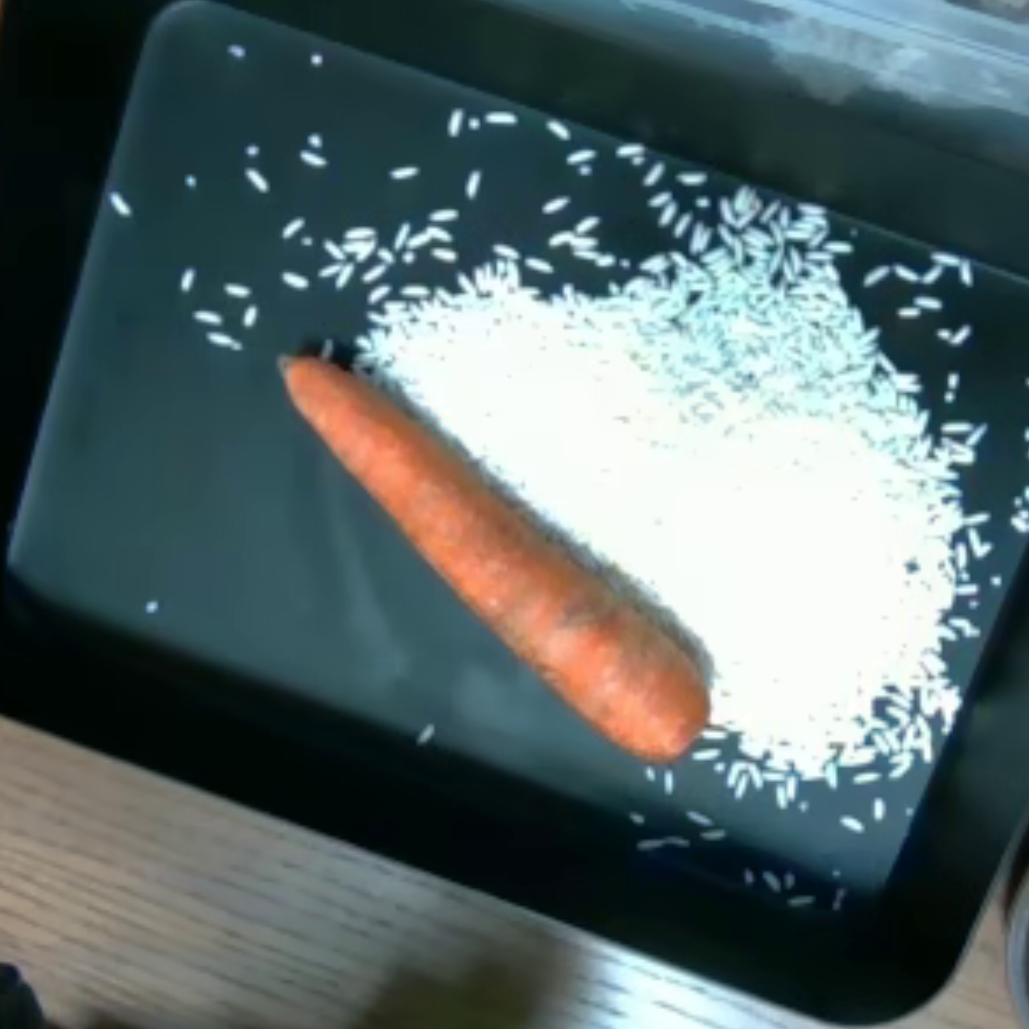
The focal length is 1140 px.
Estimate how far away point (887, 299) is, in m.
0.272
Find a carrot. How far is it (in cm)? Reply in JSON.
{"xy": [607, 656], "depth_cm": 26.7}
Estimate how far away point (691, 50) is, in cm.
23.9
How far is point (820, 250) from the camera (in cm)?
27.1
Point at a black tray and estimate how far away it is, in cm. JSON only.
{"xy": [110, 680], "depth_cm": 30.3}
